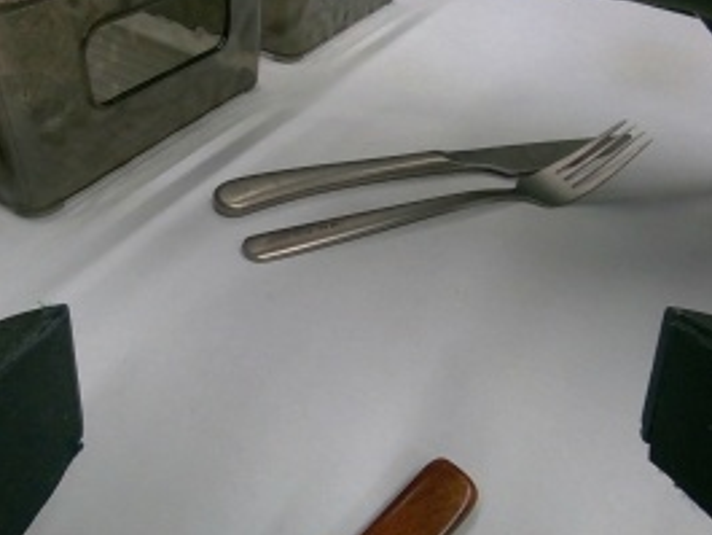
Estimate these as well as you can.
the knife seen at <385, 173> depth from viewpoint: 26 cm
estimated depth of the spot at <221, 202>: 23 cm
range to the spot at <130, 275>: 20 cm
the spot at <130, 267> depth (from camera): 20 cm
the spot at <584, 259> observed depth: 25 cm
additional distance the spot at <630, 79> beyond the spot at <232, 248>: 17 cm
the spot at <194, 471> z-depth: 15 cm
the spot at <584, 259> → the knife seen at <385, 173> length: 9 cm
